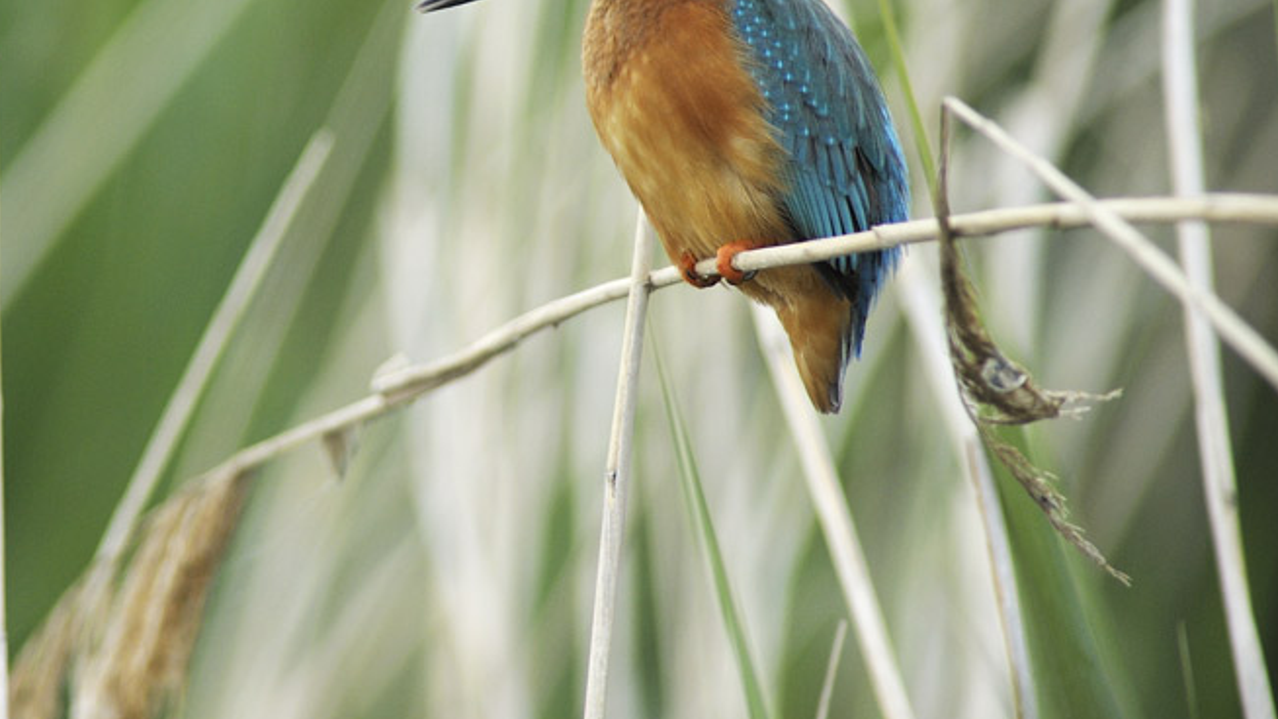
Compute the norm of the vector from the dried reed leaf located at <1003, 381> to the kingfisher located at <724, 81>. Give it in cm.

13.6 cm

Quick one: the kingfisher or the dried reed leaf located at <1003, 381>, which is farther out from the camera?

the kingfisher

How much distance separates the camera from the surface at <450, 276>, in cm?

74.3 cm

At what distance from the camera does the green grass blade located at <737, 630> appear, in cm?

49.5 cm

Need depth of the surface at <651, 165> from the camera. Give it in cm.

60.0 cm

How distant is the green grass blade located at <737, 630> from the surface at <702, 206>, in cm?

12.4 cm

